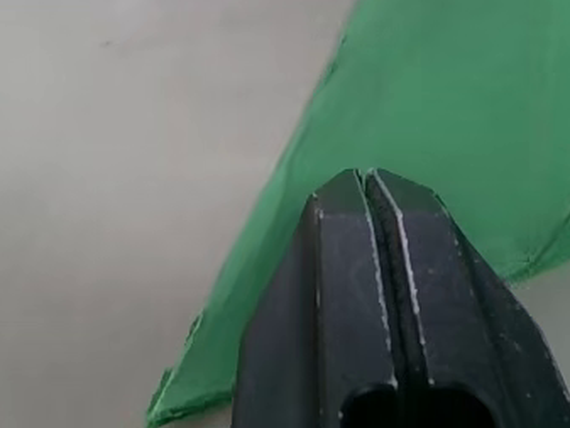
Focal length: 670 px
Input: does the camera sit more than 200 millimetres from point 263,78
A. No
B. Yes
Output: A
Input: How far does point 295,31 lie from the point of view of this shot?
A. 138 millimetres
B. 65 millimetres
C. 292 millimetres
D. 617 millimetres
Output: A
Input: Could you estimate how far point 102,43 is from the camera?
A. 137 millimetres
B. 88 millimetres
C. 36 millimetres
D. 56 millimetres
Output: A
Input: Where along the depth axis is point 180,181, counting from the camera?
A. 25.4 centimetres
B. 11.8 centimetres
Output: B
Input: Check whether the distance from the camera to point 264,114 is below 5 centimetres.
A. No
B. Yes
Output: A
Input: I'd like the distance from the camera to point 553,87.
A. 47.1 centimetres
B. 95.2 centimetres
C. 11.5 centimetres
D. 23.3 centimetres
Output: C
